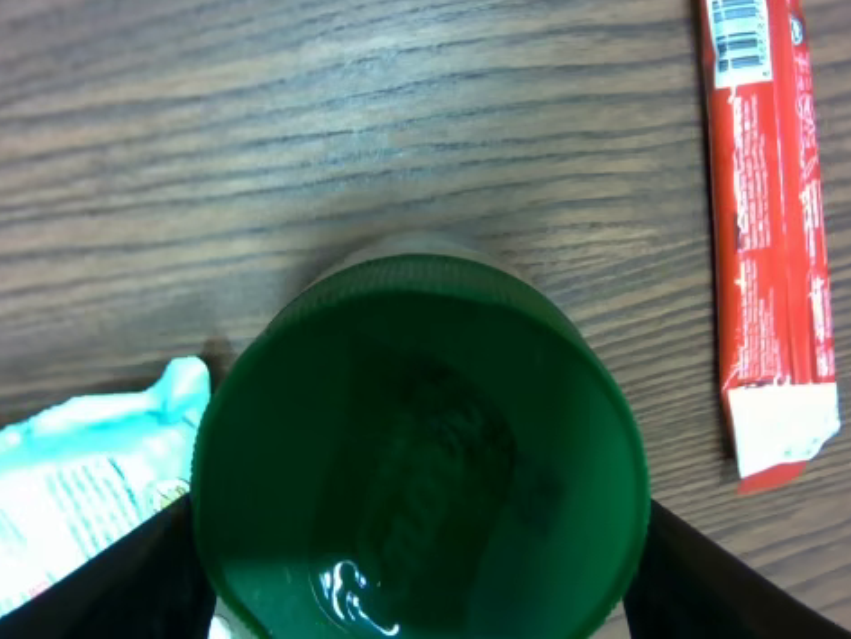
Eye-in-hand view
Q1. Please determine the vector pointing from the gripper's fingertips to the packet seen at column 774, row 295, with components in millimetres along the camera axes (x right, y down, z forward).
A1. (96, -39, 65)

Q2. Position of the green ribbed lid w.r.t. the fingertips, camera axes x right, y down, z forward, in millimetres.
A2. (0, -9, -13)

